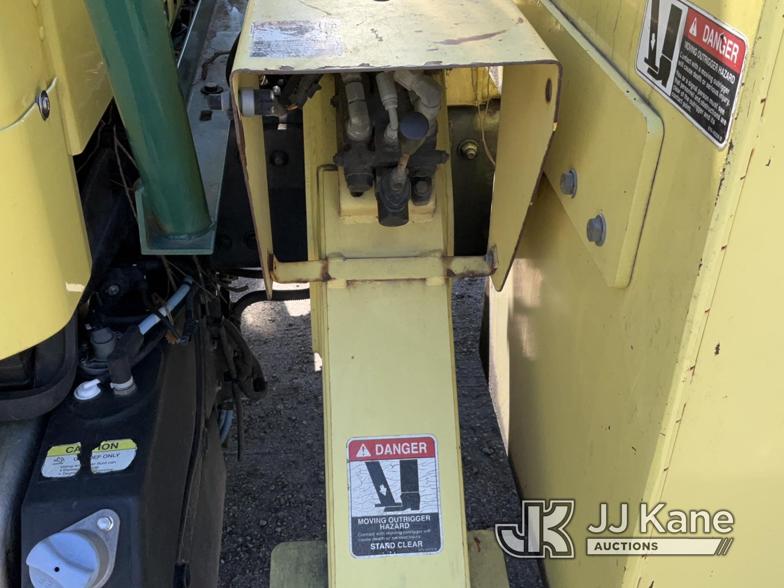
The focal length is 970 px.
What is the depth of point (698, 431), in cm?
95.2
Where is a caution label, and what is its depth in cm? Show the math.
Location: (394, 496)
Endpoints: (391, 436), (396, 554)
Size in the image = sqrt((396 - 391)^2 + (554 - 436)^2) = 118 px
True size: about 14.6 cm
Depth = focal length * true size / size in the image = 970 * 14.6 / 118 = 120.0 cm
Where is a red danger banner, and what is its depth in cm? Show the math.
Location: (391, 448)
Endpoints: (348, 450), (435, 446)
Size in the image = sqrt((435 - 348)^2 + (450 - 446)^2) = 87 px
True size: about 11.0 cm
Depth = focal length * true size / size in the image = 970 * 11.0 / 87 = 122.6 cm
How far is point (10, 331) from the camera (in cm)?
96.9
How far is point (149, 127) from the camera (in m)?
1.153
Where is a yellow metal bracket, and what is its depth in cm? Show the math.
Location: (385, 267)
Endpoints: (272, 272), (496, 264)
Size in the image = sqrt((496 - 272)^2 + (272 - 264)^2) = 224 px
True size: about 29.8 cm
Depth = focal length * true size / size in the image = 970 * 29.8 / 224 = 129.0 cm
